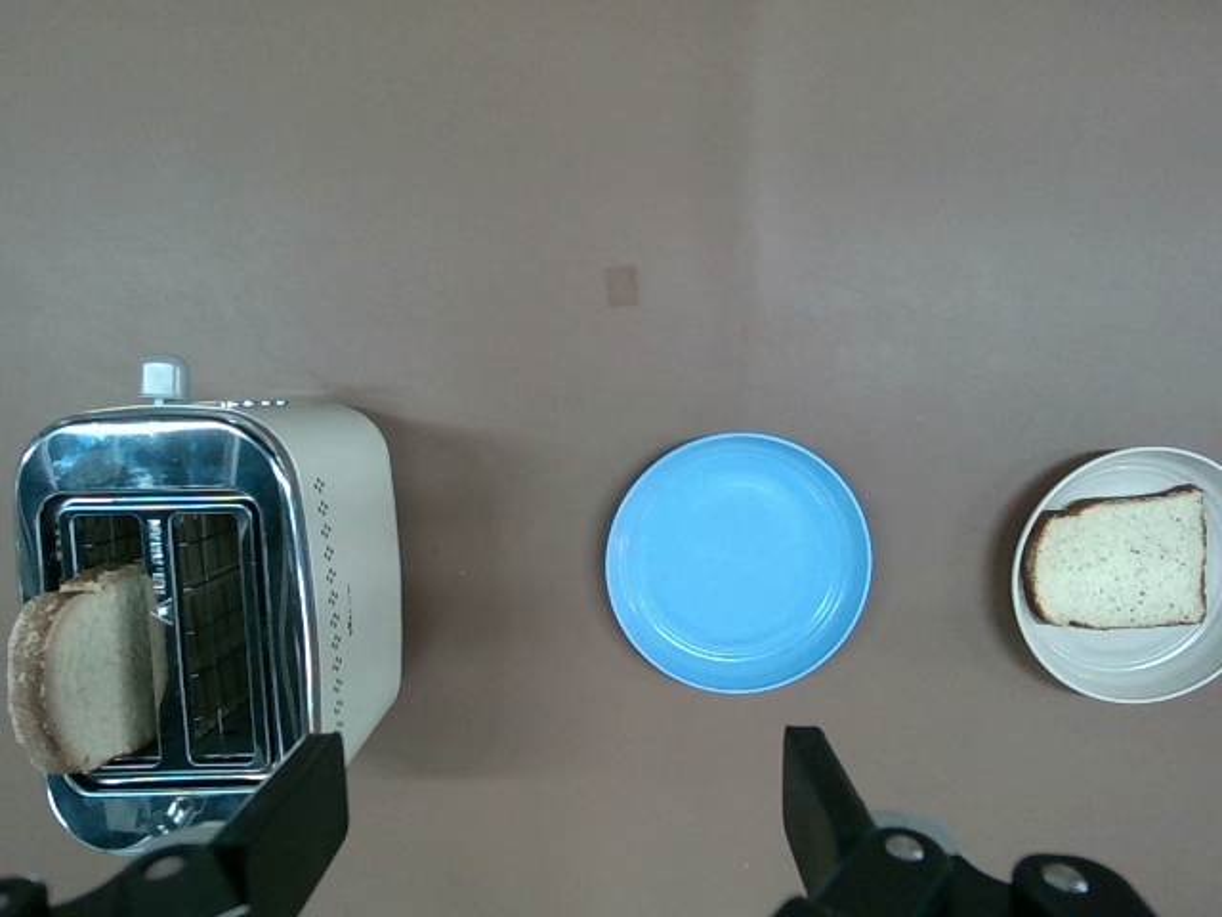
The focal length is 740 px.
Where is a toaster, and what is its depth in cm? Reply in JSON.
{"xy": [252, 507], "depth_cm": 38.6}
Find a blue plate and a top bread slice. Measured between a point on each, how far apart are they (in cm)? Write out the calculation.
Blue plate: pixel (739, 562), depth ≈ 56.6 cm
Top bread slice: pixel (1110, 562), depth ≈ 55.7 cm
Offset across the image ≈ 28.1 cm
Depth offset = 56.6 - 55.7 = 0.9 cm
Straight-line distance = sqrt(offset across the image^2 + depth offset^2) = sqrt(28.1^2 + 0.9^2) = 28.1 cm
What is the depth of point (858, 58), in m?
0.54
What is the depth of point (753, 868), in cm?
59.9
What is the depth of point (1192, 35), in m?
0.54
